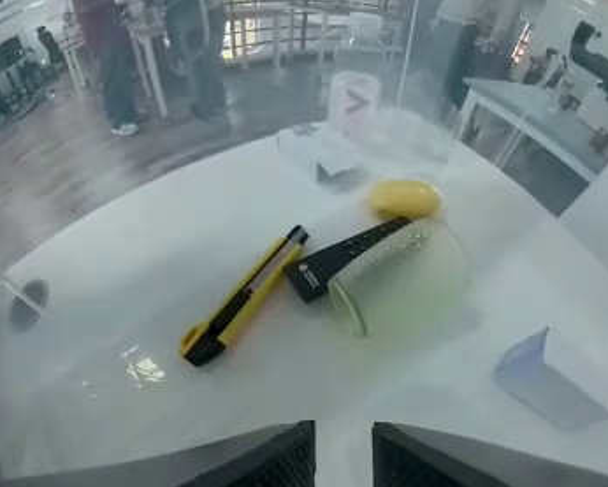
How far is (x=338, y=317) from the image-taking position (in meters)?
0.230

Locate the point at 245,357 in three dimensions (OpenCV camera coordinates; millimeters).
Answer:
(-51, 93, 207)

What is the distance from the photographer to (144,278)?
0.858 feet

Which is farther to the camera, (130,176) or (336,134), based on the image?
(130,176)

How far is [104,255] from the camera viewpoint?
0.283m

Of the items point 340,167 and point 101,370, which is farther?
point 340,167

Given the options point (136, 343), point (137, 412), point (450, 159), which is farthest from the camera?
point (450, 159)

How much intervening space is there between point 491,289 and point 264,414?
0.263 m

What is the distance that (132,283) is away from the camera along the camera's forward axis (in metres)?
0.258

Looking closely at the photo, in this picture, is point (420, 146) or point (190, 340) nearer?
point (190, 340)

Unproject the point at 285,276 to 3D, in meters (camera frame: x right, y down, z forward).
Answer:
(-0.018, 0.031, 0.253)

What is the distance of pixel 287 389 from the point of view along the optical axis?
0.621 ft

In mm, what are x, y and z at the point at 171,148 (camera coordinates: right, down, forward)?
(-978, -720, 1919)

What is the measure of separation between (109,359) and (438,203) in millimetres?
393

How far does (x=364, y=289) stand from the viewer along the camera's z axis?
0.199 metres

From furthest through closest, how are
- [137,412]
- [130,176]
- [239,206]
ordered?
1. [130,176]
2. [239,206]
3. [137,412]

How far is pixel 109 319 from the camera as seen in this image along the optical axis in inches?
9.11

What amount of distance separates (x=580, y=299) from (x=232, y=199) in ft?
1.559

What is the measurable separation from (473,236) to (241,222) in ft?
0.934

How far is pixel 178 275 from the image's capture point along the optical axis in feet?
0.864

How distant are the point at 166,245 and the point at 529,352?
367mm

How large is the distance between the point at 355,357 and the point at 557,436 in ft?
0.719

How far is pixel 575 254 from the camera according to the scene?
29.0cm
